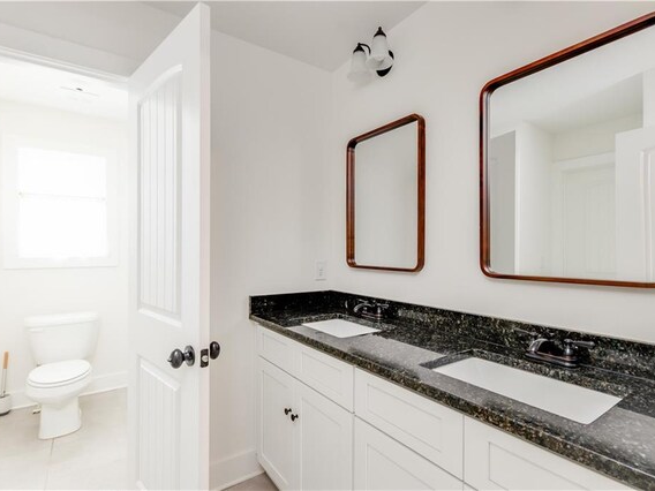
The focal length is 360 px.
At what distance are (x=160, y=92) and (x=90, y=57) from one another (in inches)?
18.5

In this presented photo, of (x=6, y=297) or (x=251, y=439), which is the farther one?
(x=6, y=297)

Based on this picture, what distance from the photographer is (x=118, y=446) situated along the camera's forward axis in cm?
222

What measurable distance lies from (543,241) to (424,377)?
2.18ft

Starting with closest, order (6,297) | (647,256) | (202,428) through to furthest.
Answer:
1. (647,256)
2. (202,428)
3. (6,297)

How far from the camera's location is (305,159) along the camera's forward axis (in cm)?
219

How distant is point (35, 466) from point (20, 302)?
1263 millimetres

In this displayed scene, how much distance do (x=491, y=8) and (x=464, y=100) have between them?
1.12 feet

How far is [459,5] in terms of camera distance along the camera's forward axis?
4.93 feet

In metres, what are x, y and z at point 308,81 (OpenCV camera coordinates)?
(-0.11, -1.01, 2.20)

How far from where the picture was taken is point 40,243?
2834 millimetres

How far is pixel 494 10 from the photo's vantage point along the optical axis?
1376 millimetres

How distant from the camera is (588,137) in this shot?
1113 mm

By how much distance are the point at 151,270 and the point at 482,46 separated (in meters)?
1.62

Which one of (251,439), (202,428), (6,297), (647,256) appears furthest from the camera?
(6,297)

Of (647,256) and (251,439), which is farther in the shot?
(251,439)

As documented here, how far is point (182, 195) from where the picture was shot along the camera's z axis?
4.18 feet

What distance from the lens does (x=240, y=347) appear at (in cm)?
195

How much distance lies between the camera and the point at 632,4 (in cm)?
102

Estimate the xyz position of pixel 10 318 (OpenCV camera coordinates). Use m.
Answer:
(-2.32, 0.54, 2.71)

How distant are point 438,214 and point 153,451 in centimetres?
156

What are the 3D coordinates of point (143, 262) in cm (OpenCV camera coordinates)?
(-79, 7, 157)

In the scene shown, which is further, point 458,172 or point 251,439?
point 251,439
